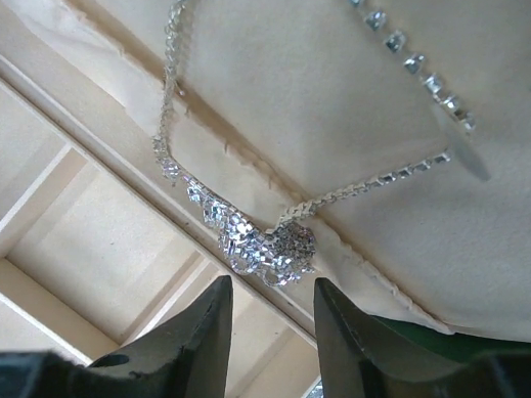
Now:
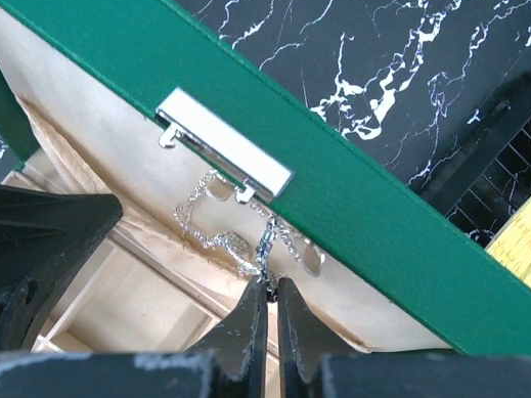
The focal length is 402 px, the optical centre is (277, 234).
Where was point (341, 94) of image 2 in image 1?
out of view
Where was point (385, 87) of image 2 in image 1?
out of view
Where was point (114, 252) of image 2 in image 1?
[66, 149]
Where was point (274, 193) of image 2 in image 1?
moved
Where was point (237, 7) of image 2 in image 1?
out of view
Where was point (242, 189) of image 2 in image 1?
moved
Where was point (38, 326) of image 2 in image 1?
moved
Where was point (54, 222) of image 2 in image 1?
moved
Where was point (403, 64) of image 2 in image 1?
out of view
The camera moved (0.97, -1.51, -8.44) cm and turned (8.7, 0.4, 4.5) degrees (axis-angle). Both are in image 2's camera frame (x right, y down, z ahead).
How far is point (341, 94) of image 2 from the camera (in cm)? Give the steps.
Same point in image 1: out of view, so can't triangulate
Estimated depth ≈ 33.1 cm
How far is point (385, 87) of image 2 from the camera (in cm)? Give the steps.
Same point in image 1: out of view, so can't triangulate
Estimated depth ≈ 33.7 cm
